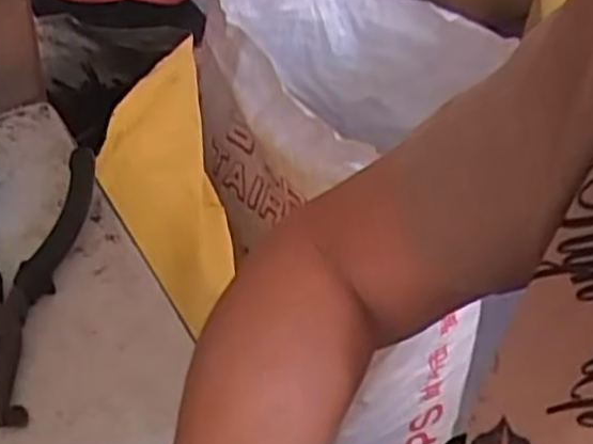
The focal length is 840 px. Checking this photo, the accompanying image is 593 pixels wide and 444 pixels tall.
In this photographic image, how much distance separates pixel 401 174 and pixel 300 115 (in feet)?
1.544

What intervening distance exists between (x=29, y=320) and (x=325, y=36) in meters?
0.652

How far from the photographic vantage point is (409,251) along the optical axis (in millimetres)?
324

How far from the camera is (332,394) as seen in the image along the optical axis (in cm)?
32.3

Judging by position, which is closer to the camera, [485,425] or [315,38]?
[485,425]

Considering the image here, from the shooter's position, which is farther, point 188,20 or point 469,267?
point 188,20

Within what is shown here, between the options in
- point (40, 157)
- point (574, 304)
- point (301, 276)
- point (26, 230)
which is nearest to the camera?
point (574, 304)

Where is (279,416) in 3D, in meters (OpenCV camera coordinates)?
(-0.006, 0.068, 0.294)

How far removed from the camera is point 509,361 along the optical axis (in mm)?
282

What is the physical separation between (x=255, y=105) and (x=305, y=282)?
509 mm

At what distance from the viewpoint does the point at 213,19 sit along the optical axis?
85.8 cm

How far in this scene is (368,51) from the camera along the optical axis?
0.996m

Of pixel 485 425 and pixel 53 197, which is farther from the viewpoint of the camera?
pixel 53 197

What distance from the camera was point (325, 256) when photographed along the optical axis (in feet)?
1.127

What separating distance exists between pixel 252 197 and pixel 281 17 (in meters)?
0.217

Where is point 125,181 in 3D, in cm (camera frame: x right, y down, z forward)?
(-13.2, -3.1, 63.6)

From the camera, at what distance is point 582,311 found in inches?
10.30

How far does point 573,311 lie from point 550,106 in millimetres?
66

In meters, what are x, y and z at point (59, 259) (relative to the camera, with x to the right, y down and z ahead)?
(-0.128, 0.020, 0.440)

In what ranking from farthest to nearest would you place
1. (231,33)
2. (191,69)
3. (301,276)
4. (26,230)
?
(231,33) > (191,69) > (26,230) > (301,276)

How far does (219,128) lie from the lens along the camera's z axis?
2.960 feet

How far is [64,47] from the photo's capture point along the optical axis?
0.767 m

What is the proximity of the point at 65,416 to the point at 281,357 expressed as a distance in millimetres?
127
